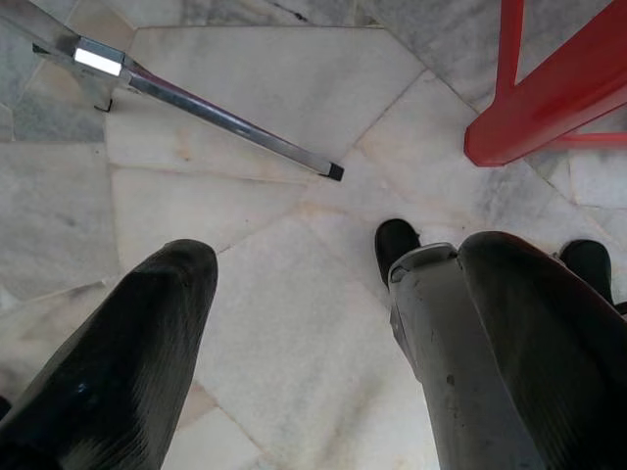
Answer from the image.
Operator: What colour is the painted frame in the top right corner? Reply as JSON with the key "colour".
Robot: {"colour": "red"}
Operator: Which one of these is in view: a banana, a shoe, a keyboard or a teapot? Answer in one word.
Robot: Shoe
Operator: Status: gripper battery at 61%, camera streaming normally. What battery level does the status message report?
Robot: 61%
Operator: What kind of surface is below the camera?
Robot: A pale stone tile floor
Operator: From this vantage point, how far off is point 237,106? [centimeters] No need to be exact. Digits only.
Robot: 64
